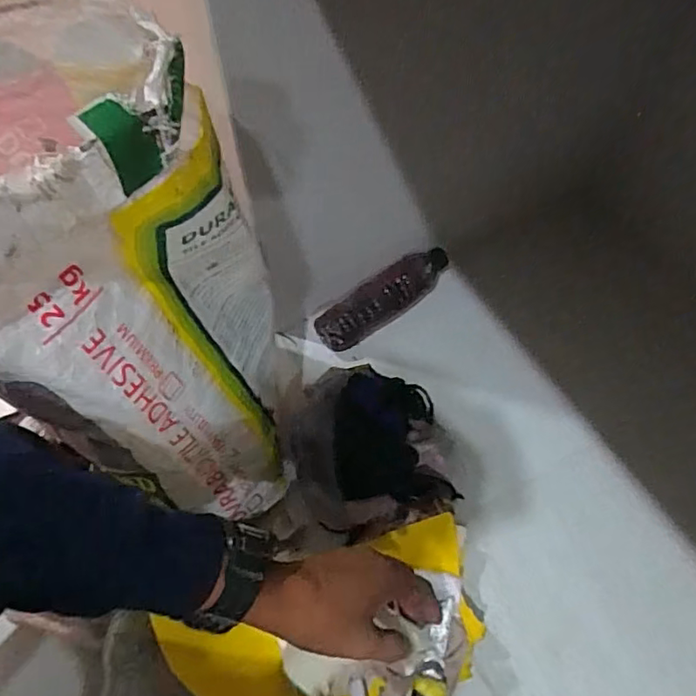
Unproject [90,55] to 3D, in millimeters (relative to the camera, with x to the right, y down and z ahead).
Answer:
(-202, -229, 449)

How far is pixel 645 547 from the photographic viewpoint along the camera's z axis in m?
0.64

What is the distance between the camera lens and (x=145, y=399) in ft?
1.48

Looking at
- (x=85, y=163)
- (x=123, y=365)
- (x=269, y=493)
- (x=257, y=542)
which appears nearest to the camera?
(x=85, y=163)

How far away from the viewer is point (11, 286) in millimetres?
340

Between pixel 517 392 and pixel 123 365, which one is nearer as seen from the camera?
pixel 123 365

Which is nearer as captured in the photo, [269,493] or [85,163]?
[85,163]

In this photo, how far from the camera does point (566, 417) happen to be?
2.375 ft

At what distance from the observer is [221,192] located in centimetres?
42.5

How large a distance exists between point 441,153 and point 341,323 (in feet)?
0.81

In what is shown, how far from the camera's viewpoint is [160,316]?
0.45 metres

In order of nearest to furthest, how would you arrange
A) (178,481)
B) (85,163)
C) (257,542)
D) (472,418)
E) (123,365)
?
(85,163) → (257,542) → (123,365) → (178,481) → (472,418)

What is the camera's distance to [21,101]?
468mm

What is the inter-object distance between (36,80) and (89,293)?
0.20m

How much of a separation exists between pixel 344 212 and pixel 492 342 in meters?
0.27

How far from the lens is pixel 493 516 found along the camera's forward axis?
65.7cm

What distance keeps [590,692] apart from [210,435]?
451 mm

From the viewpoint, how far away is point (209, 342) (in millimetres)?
523

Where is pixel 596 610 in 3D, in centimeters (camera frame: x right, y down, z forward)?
(26.1, 27.7, 60.3)

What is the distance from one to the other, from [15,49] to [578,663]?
2.442 feet

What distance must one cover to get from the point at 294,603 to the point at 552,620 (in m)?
0.35

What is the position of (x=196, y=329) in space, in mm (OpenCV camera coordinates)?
(-133, -17, 505)

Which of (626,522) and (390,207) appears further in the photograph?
(390,207)
